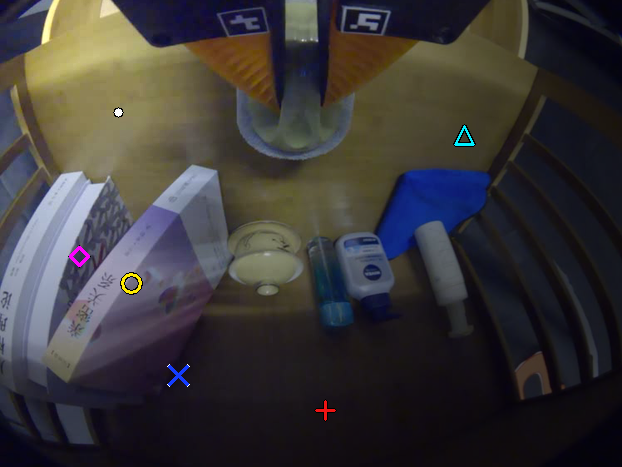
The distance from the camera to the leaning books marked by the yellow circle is 5.9 in.
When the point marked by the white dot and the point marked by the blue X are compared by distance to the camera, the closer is the point marked by the white dot.
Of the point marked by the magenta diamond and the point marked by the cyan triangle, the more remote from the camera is the point marked by the cyan triangle.
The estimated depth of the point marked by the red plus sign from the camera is 9.3 in.
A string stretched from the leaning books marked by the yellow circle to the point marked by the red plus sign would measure 9.9 in.
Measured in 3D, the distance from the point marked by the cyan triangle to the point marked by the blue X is 17.6 in.
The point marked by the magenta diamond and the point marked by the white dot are 5.8 in apart.
